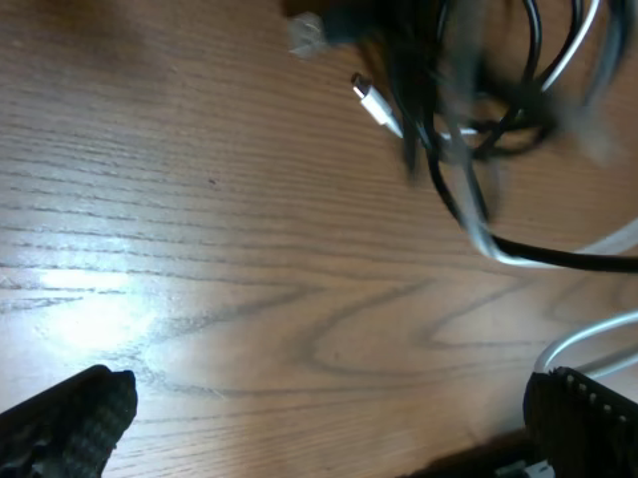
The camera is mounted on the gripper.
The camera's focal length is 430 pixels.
- the spot at pixel (356,149) depth value: 0.215 m.
- front-most of the spot at pixel (360,89), the spot at pixel (37,412): The spot at pixel (37,412).
- distance from camera to the spot at pixel (141,311): 0.202 m.
- the spot at pixel (589,344) camera range: 0.431 m.
- the spot at pixel (372,49) depth estimate: 0.196 m.
